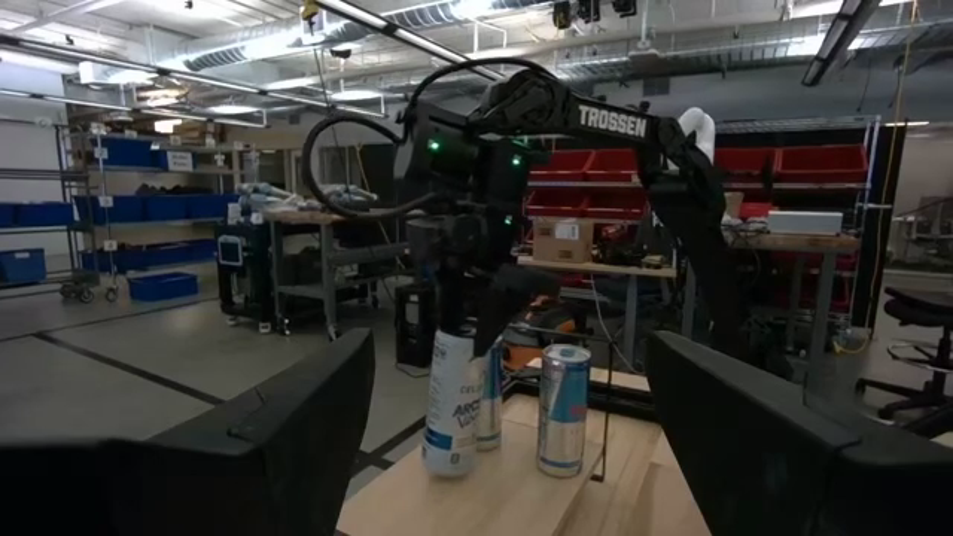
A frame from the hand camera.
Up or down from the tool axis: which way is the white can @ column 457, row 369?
The gripper should go down.
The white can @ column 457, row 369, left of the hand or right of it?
The white can @ column 457, row 369? left.
